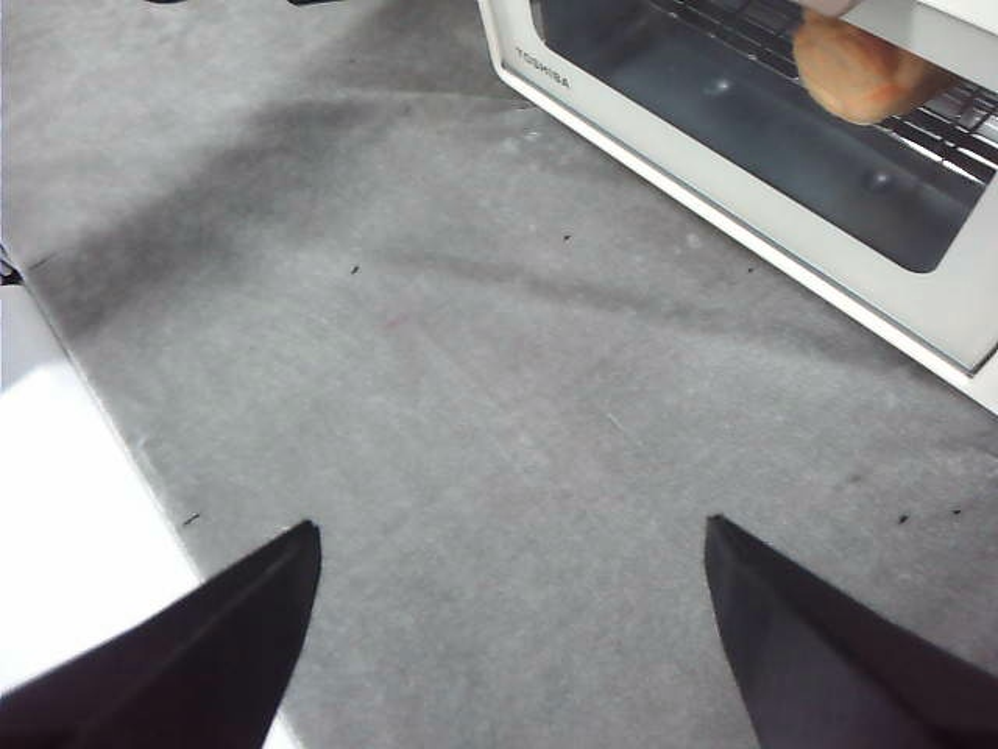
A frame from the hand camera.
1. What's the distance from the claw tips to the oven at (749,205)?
261 millimeters away.
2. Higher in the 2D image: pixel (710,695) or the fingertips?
In the 2D image, the fingertips appear higher than pixel (710,695).
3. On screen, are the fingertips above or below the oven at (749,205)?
In the picture, the fingertips are below the oven at (749,205).
